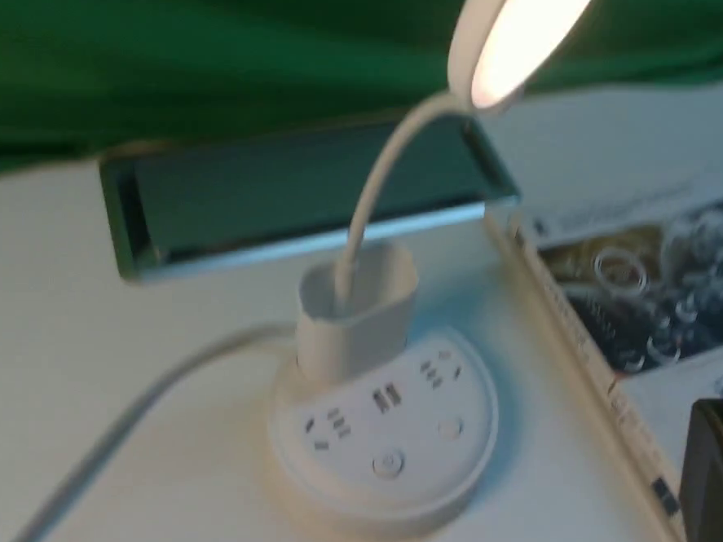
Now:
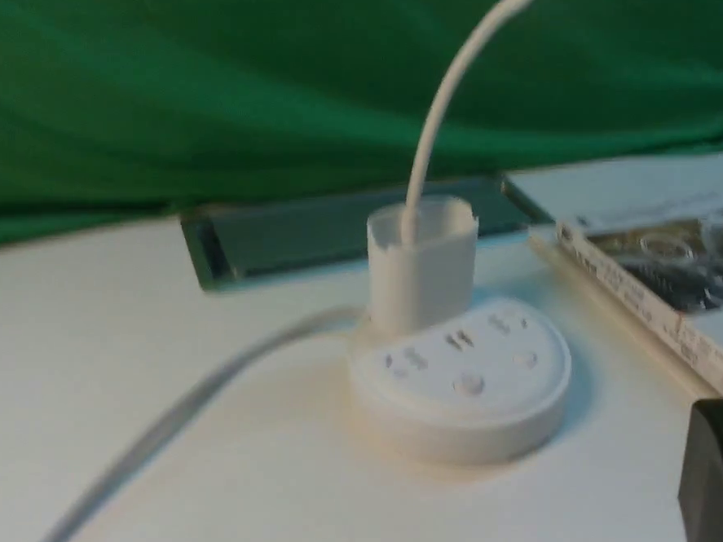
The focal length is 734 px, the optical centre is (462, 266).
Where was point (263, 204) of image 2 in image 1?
[191, 143]
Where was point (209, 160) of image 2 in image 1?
[123, 101]
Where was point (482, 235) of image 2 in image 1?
[432, 204]
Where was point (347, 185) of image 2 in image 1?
[287, 121]
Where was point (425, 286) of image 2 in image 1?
[352, 351]
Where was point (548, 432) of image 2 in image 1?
[467, 497]
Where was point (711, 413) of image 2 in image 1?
on the gripper
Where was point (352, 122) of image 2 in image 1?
[291, 59]
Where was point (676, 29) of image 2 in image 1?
out of view
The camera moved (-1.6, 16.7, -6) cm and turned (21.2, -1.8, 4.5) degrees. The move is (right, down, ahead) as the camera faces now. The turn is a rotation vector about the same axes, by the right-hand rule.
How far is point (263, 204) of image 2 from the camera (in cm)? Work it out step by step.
In image 1: (191, 143)
Lens distortion: small
Without the rotation = (191, 143) rotated by (-21.2, 1.8, -4.5) degrees = (216, 438)
Shift in y = 438 - 204 = 234 px
Pixels from centre = 438 - 266 = 172 px
Depth = (focal length * move down - pixels from centre * move ahead) / shift = (734 * 16.7 - 172 * (-6)) / 234 = (12257.8 - (-1032)) / 234 = 13289.8 / 234 = 56.8 cm
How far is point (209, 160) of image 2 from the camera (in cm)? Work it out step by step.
In image 1: (123, 101)
Lens distortion: small
Without the rotation = (123, 101) rotated by (-21.2, 1.8, -4.5) degrees = (152, 402)
Shift in y = 402 - 160 = 242 px
Pixels from centre = 402 - 266 = 136 px
Depth = (focal length * move down - pixels from centre * move ahead) / shift = (734 * 16.7 - 136 * (-6)) / 242 = (12257.8 - (-816)) / 242 = 13073.8 / 242 = 54.0 cm
